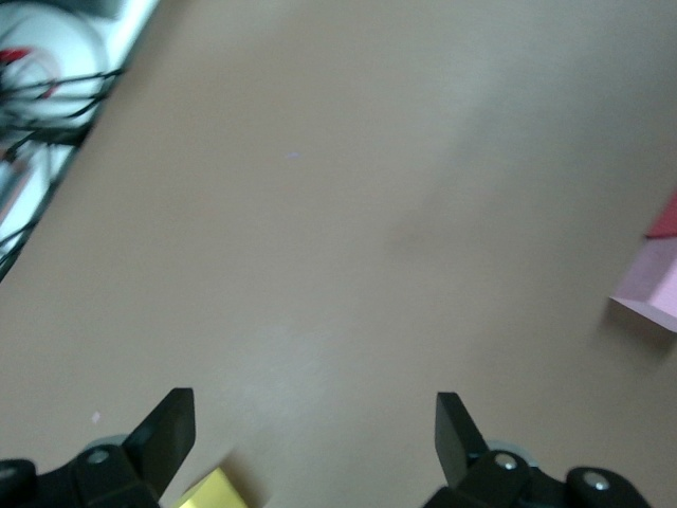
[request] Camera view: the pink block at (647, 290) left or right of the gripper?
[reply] right
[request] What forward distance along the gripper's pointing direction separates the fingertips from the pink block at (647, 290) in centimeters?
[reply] 16.6 centimeters
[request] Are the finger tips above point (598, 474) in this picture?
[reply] yes
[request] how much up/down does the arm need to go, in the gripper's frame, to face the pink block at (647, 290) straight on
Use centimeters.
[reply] up by 2.2 centimeters
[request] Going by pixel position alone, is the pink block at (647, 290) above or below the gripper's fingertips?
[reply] above
